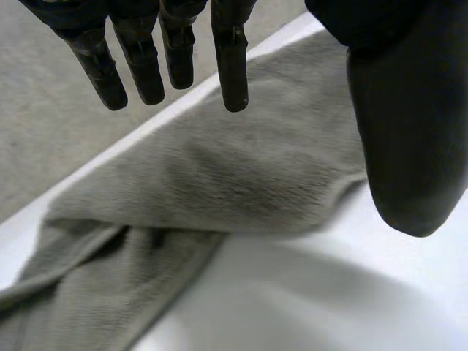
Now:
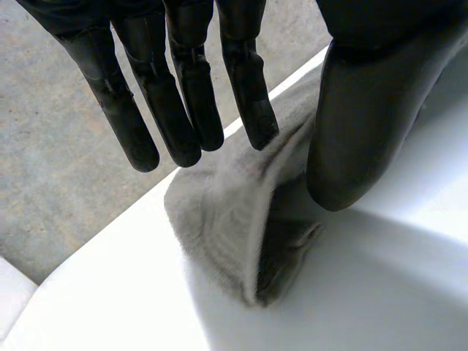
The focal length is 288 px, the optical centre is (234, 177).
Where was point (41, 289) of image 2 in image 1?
out of view
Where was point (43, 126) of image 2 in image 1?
out of view
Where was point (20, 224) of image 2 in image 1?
out of view
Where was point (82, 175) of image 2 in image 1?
out of view
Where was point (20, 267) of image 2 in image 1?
out of view
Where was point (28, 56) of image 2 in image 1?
out of view
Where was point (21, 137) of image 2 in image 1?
out of view
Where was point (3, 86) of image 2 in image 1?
out of view
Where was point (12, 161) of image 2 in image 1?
out of view
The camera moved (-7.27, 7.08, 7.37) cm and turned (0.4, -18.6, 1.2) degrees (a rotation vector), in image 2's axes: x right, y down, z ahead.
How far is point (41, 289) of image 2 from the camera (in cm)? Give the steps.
Match in image 1: out of view, so can't triangulate
Estimated depth ≈ 45.4 cm
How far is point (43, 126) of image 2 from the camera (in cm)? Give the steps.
Match in image 1: out of view, so can't triangulate
Estimated depth ≈ 47.8 cm
